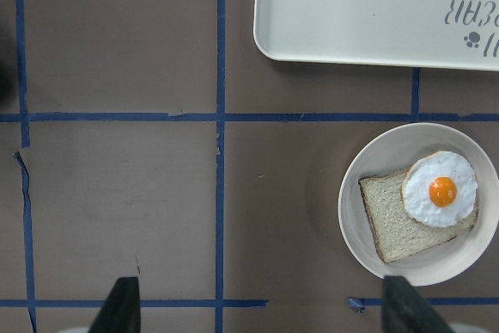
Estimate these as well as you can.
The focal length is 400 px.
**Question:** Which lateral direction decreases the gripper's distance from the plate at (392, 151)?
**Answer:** right

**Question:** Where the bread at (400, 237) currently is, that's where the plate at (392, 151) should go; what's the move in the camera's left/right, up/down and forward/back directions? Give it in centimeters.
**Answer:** 0.9 to the right, then 10.5 down, then 0.0 back

